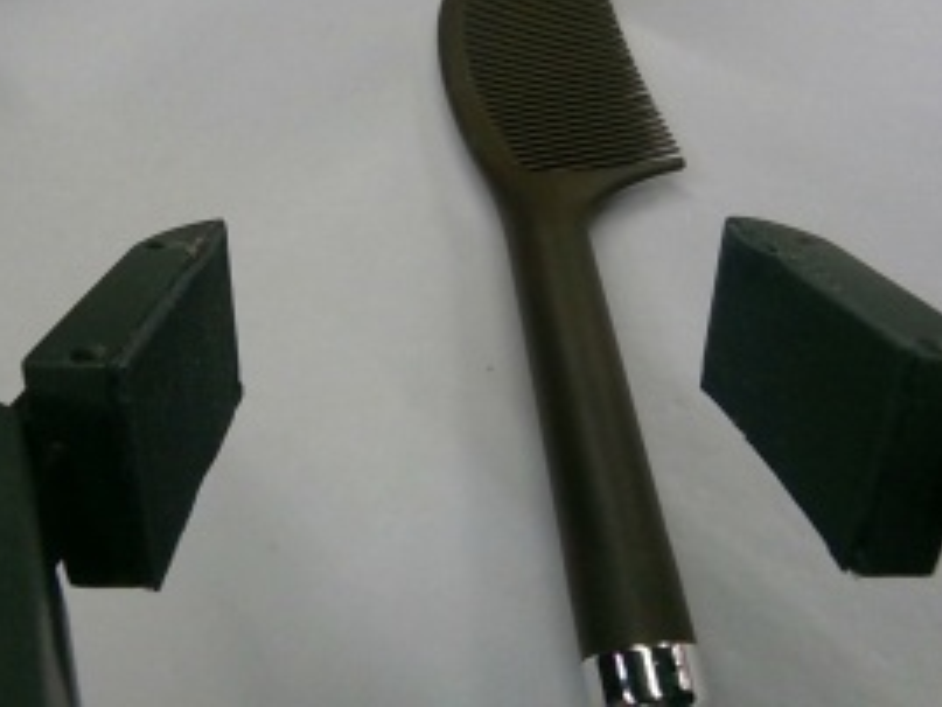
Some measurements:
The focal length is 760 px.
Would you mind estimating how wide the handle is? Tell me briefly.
Roughly 18 millimetres.
